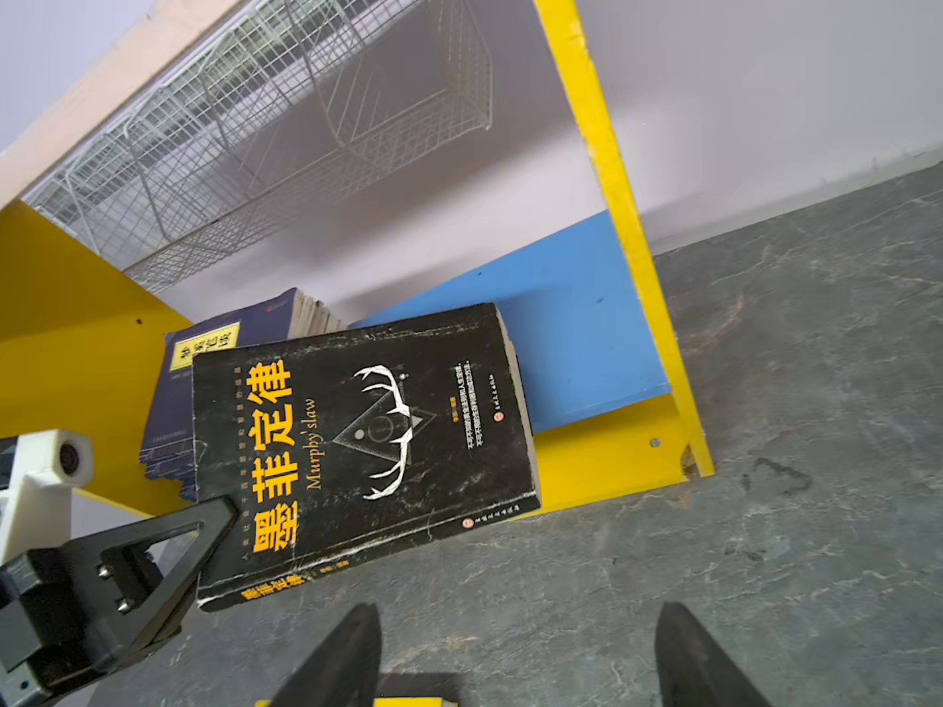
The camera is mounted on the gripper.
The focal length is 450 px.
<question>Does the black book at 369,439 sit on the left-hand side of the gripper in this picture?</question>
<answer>yep</answer>
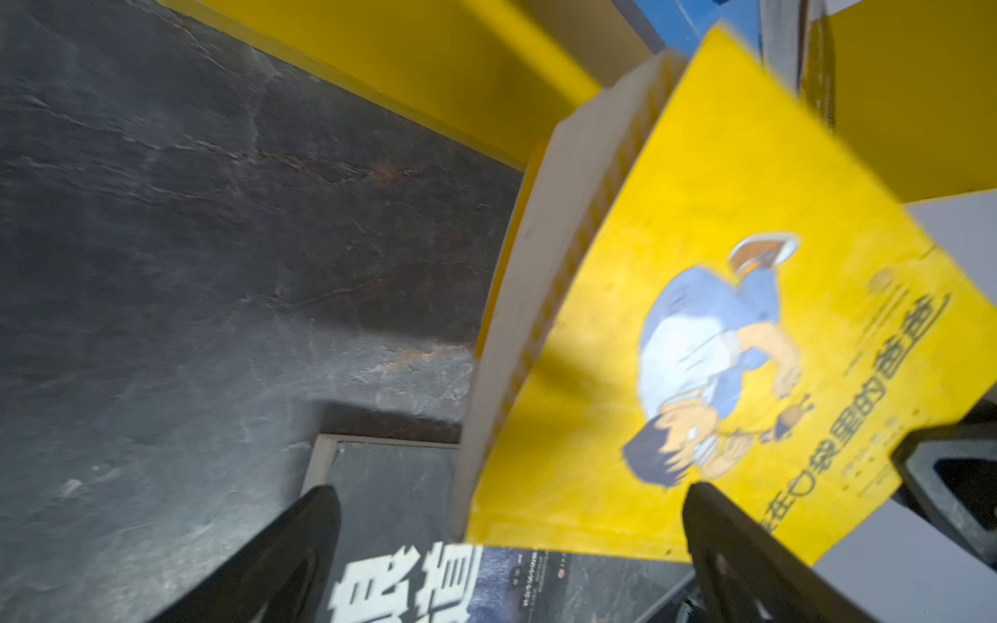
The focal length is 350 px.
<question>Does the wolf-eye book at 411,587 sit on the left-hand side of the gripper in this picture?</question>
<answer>yep</answer>
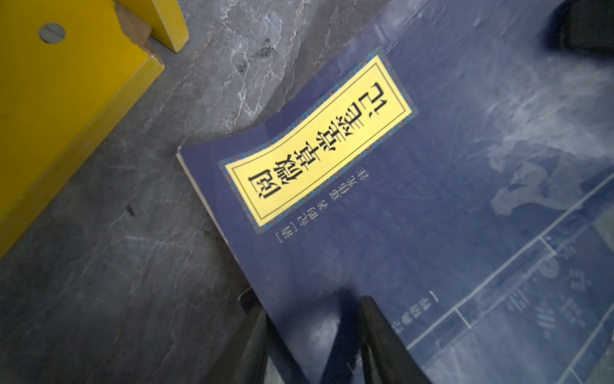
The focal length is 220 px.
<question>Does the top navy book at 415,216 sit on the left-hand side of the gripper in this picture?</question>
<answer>nope</answer>
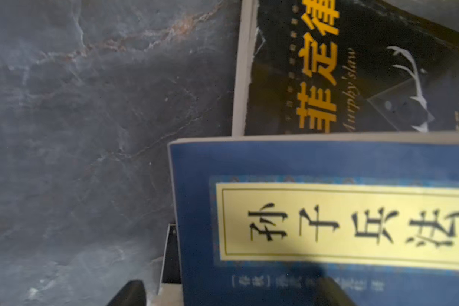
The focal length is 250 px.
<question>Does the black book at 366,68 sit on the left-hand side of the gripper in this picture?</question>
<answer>nope</answer>
